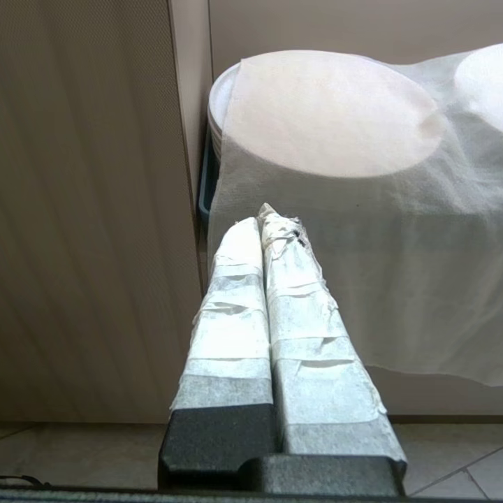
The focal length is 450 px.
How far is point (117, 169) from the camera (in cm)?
35.0
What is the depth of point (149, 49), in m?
0.283
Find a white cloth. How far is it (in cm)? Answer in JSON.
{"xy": [439, 265], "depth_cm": 41.6}
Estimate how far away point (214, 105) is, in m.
0.458
